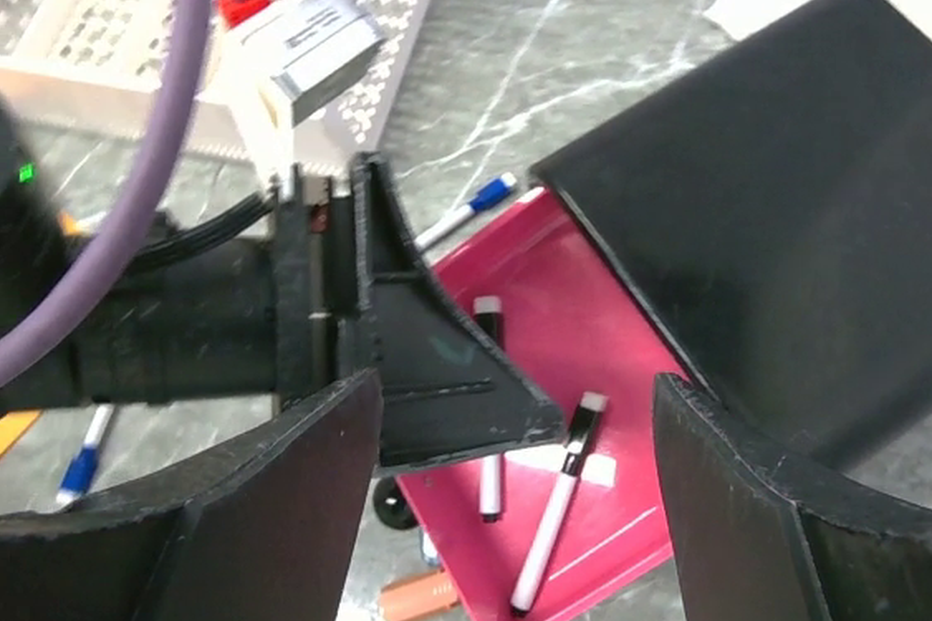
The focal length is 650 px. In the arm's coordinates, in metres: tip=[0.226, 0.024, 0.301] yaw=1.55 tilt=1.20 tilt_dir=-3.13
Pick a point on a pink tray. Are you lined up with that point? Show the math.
Pink tray: pixel (580, 336)
Spot straight below the gripper: (547, 435)
Error right in the picture ≈ 0.010 m
Error up in the picture ≈ 0.058 m
Picture right, in the arm's axes = (cos(yaw), sin(yaw)) = (cos(1.55), sin(1.55)) = (0.021, 1.000)
Picture up, in the arm's axes = (-sin(yaw), cos(yaw)) = (-1.000, 0.021)
Move = error right × picture right + error up × picture up = 0.010 × (0.021, 1.000) + 0.058 × (-1.000, 0.021) = (-0.058, 0.011) m
Goal = tip + move = (0.226, 0.024) + (-0.058, 0.011) = (0.168, 0.035) m
Length of the move = √((-0.058)² + 0.011²) = 0.059 m
Lined up (within 0.02 m)? 0.059 ≥ 0.02, so no
